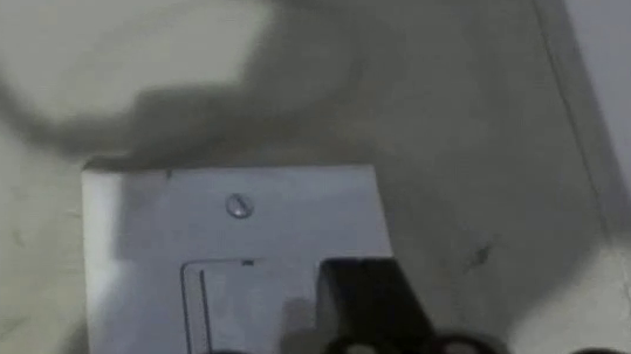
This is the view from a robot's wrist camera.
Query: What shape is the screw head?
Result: Round.
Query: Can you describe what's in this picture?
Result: A close-up of a white plate with a screw on a pale, marked wall, with shadows across it and a dark blocky object at the bottom of the frame.
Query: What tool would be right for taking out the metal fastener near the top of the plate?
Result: A flathead screwdriver.
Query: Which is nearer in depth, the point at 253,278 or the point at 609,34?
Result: the point at 253,278
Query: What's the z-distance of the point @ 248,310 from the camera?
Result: 20.8 cm
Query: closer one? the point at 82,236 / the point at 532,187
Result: the point at 82,236
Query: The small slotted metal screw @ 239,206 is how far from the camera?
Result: 22.1 cm
